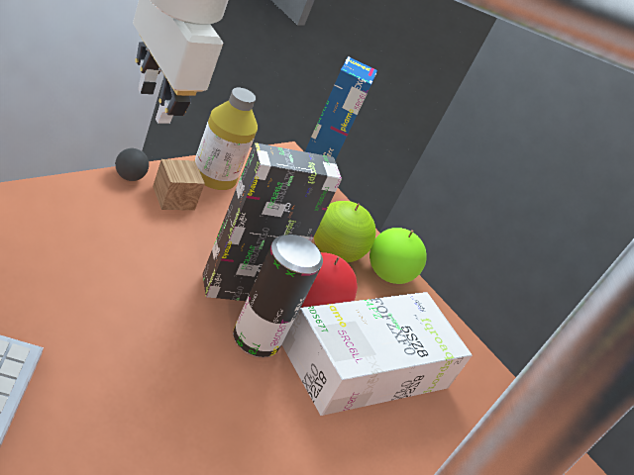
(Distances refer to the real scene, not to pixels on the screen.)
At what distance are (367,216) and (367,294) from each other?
0.095 metres

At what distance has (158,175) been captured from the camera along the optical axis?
98.9cm

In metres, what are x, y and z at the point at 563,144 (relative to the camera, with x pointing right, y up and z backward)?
(0.384, 0.144, -1.287)

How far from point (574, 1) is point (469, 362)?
0.634 meters

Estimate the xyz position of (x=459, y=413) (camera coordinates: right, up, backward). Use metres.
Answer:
(0.157, -0.194, -0.909)

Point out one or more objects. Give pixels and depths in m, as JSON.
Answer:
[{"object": "box", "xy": [266, 214], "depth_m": 0.834}, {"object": "bottle", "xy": [227, 141], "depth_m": 1.003}]

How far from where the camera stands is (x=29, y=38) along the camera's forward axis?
1.221 meters

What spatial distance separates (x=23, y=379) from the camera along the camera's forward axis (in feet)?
2.365

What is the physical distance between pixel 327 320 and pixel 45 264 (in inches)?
11.66

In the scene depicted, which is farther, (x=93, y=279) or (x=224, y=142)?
(x=224, y=142)

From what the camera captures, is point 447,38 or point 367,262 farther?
point 447,38

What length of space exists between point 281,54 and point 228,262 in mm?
2266

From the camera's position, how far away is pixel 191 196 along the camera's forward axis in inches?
38.75

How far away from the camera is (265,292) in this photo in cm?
80.6

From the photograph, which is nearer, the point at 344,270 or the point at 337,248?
the point at 344,270

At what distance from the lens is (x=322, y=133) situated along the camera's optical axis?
42.02 inches

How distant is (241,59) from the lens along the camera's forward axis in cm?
288.4

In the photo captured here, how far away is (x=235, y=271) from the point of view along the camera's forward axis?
0.880 metres
